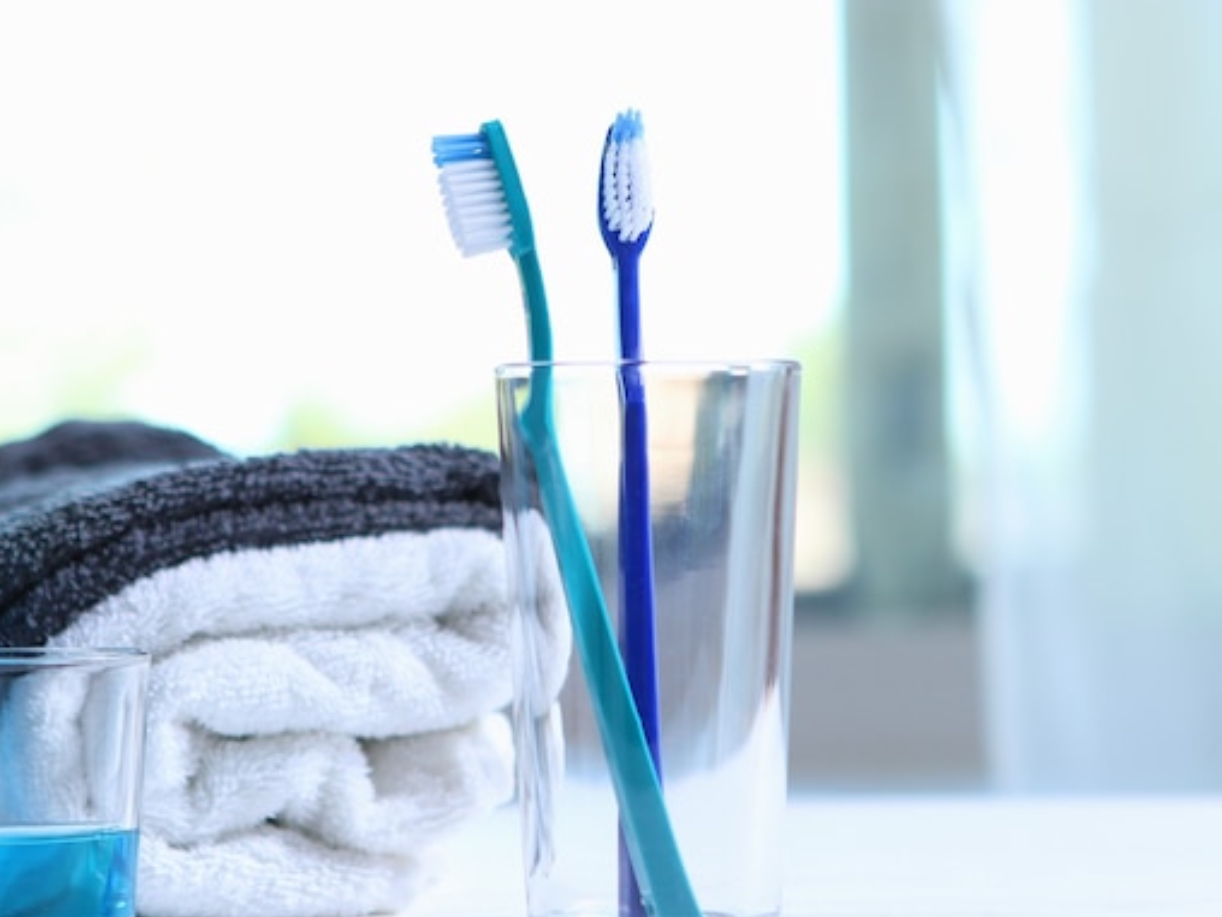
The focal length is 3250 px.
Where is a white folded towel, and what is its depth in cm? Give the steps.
Location: (268, 651)
Endpoints: (18, 444), (518, 862)
Apparent size = √((518 − 18)² + (862 − 444)²) = 652 px
True size ≈ 16.8 cm
Distance from the camera = focal length × true size / apparent size = 3250 × 16.8 / 652 = 83.7 cm
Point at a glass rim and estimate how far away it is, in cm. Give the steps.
Location: (653, 364)
Endpoints: (496, 367), (799, 364)
Apparent size = √((799 − 496)² + (367 − 364)²) = 303 px
True size ≈ 6.9 cm
Distance from the camera = focal length × true size / apparent size = 3250 × 6.9 / 303 = 74.0 cm
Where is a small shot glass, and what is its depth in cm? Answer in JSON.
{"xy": [20, 805], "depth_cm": 74.6}
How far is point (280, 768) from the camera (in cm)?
82.9
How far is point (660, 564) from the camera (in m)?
0.736
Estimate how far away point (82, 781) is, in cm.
74.8
